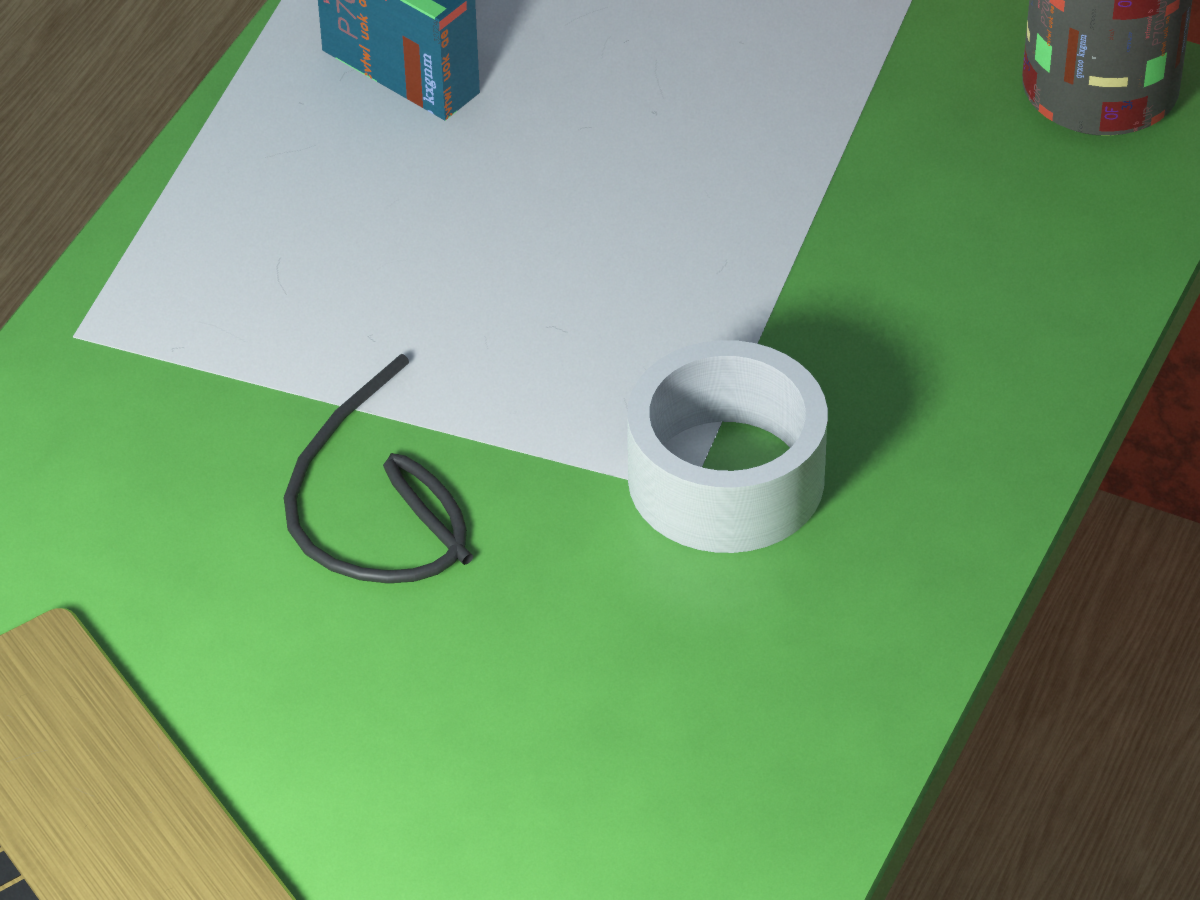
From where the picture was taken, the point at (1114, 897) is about 2.6 m away.
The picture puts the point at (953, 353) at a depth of 1.9 m.
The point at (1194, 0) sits 2.5 m from the camera.
